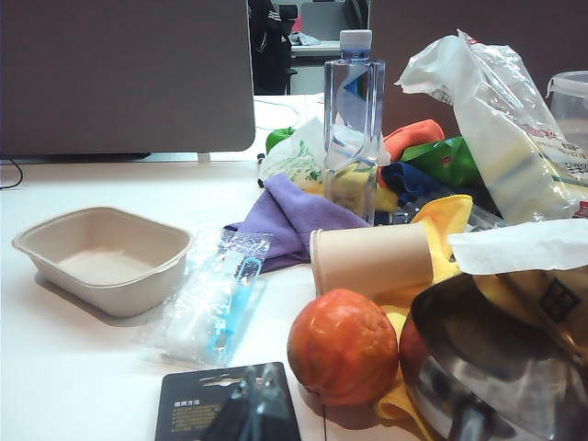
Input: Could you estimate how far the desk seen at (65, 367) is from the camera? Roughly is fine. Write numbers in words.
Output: Three hundred twenty-two millimetres
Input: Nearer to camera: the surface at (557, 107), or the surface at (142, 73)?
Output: The surface at (557, 107)
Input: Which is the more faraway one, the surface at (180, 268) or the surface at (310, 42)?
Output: The surface at (310, 42)
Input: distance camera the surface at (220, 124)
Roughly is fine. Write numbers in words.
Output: Seven hundred twenty-seven millimetres
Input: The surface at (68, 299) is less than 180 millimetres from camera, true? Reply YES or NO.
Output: NO
